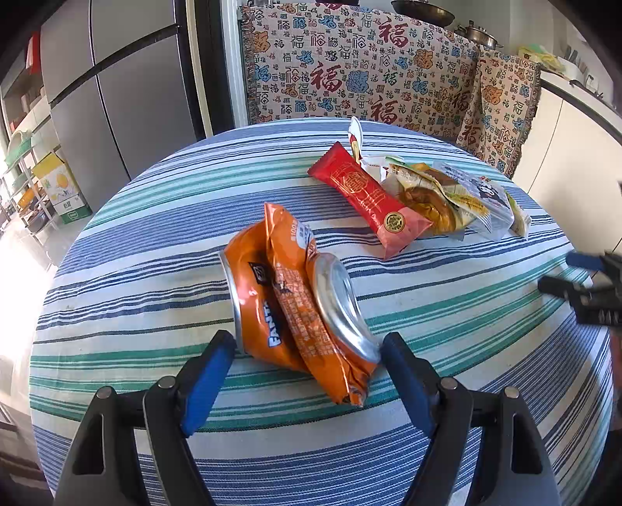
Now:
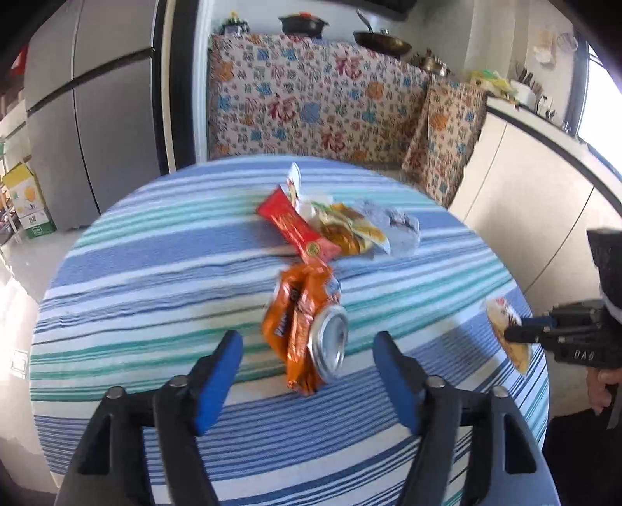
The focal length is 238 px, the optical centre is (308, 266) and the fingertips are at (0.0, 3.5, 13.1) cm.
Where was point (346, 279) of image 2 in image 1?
[434, 265]
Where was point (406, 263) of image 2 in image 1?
[499, 248]
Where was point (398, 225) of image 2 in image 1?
[488, 198]
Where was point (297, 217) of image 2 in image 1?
[368, 178]
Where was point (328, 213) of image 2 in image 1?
[412, 174]
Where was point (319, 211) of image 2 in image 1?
[398, 170]
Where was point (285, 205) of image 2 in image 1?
[350, 163]
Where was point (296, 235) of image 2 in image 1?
[368, 201]
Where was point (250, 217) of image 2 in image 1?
[301, 181]
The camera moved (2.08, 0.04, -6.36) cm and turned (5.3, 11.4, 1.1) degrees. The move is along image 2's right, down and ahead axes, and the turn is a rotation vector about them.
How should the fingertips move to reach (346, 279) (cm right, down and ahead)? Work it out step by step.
Same point in image 1: (434, 265)
Lens distortion: too large to triangulate
Estimated depth ≈ 21.9 cm
Right of the camera = (x - centre x) · depth / focal length = (346 - 308) · 21.9 / 238 = 3.5 cm
Down from the camera = (y - centre y) · depth / focal length = (279 - 266) · 21.9 / 238 = 1.2 cm
From the fingertips = (right, down, depth) - fingertips = (3.5, 1.2, 21.9) - (0.0, 3.5, 13.1) = (3.5, -2.3, 8.8) cm
Would the fingertips close on that exact spot? no
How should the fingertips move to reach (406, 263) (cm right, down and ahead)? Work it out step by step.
Same point in image 1: (499, 248)
Lens distortion: too large to triangulate
Estimated depth ≈ 24.6 cm
Right of the camera ≈ 10.8 cm
Down from the camera ≈ -0.3 cm
From the fingertips = (right, down, depth) - fingertips = (10.8, -0.3, 24.6) - (0.0, 3.5, 13.1) = (10.8, -3.8, 11.5) cm
Would the fingertips close on that exact spot? no
